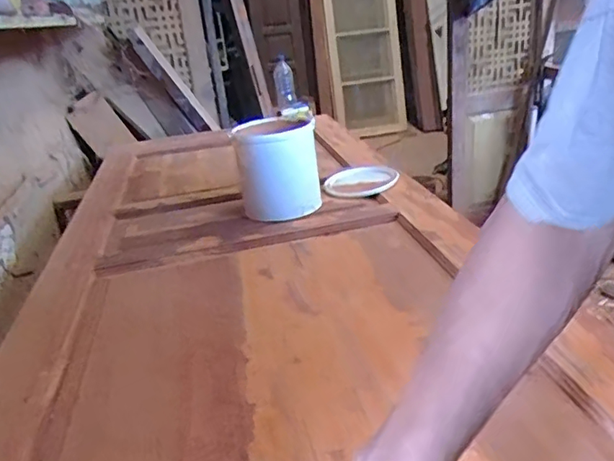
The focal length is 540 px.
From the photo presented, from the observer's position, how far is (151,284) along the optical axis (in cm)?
97.1

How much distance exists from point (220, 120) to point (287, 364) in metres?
2.278

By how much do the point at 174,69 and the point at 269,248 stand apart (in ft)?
5.995

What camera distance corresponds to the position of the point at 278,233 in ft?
3.682

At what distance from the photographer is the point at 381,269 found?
958 millimetres

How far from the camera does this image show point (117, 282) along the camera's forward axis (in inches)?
39.01

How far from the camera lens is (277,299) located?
2.946 feet

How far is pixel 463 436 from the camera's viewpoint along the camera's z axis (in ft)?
0.998

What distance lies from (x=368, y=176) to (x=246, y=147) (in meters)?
0.346

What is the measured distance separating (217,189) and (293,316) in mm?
722

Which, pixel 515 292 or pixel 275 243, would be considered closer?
pixel 515 292

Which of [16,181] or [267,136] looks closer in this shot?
[267,136]

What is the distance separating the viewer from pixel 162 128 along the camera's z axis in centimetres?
257.5

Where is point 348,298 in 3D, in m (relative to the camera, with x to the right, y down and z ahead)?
(0.068, 0.111, 0.879)

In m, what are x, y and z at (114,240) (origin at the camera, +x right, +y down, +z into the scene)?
(-0.438, 0.024, 1.227)

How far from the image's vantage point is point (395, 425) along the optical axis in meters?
0.308

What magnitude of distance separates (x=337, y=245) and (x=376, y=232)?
9.4 cm

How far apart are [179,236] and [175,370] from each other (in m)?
0.523

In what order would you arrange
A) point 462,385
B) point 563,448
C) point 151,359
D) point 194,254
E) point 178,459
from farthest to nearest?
1. point 194,254
2. point 151,359
3. point 178,459
4. point 563,448
5. point 462,385

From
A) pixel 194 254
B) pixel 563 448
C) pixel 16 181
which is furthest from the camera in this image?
pixel 16 181

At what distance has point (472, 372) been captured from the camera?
31.1 centimetres

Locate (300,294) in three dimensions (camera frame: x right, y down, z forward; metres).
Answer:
(-0.012, 0.109, 0.909)

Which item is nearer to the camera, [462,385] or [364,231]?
[462,385]
